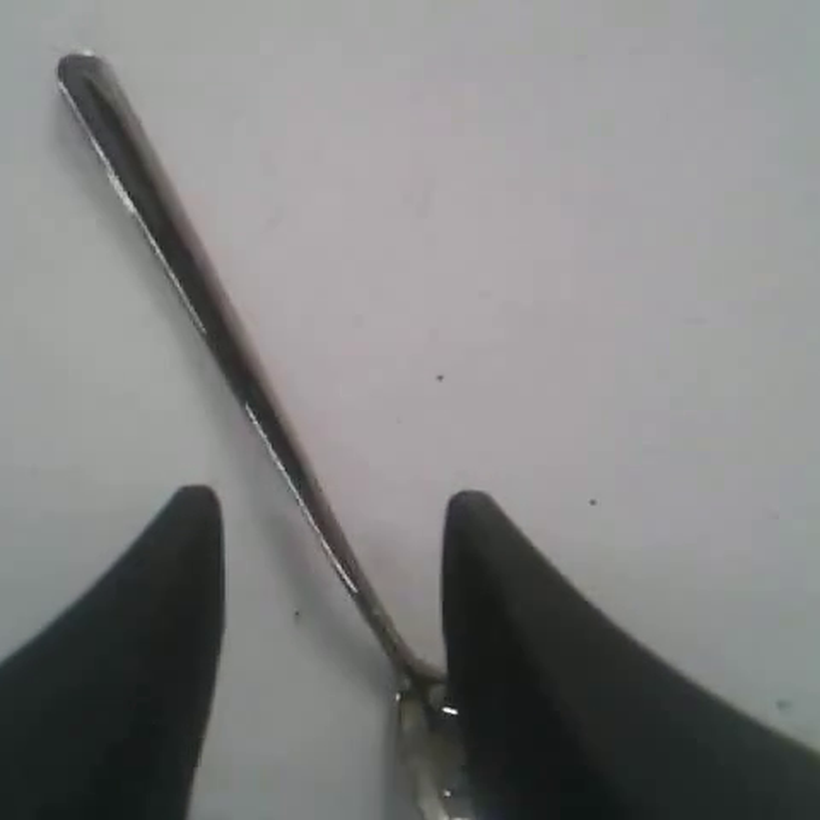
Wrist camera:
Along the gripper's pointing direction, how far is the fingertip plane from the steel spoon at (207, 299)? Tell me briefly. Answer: The approach-axis offset between the TCP and the steel spoon at (207, 299) is 3.1 inches.
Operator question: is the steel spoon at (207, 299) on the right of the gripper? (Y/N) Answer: N.
